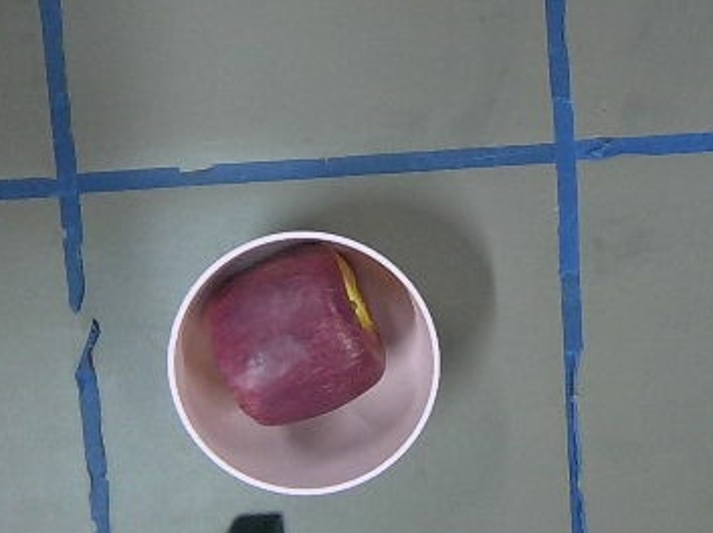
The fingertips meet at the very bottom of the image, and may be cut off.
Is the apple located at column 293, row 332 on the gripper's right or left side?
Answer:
left
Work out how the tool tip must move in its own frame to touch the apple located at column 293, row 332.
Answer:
10.2 cm to the left, 2.8 cm down and 24.3 cm forward
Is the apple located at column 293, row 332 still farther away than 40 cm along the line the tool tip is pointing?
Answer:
no
